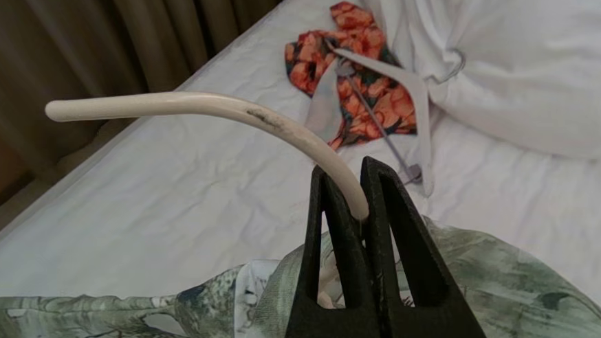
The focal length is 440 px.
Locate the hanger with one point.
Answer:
(204,107)

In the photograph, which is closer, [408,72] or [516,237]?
[516,237]

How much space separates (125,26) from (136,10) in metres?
0.225

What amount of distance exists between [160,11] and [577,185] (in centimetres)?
147.9

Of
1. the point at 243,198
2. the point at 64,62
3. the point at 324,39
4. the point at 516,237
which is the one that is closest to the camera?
the point at 516,237

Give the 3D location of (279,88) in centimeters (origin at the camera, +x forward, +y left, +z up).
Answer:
(109.7, 5.1, 19.5)

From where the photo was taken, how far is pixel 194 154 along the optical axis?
101.6 centimetres

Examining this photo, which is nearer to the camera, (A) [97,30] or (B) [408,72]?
(B) [408,72]

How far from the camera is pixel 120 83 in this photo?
73.16 inches

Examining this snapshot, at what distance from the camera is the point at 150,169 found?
1.008 meters

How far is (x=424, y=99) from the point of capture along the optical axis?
0.946 metres

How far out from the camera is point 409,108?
0.984m

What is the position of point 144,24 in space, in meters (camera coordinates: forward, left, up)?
(1.624, 0.555, 0.515)

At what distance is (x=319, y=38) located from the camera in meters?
1.096

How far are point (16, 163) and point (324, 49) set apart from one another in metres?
1.281

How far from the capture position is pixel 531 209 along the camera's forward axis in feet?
2.758

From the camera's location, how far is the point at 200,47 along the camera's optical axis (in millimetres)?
1848

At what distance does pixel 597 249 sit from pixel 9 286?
1114 millimetres
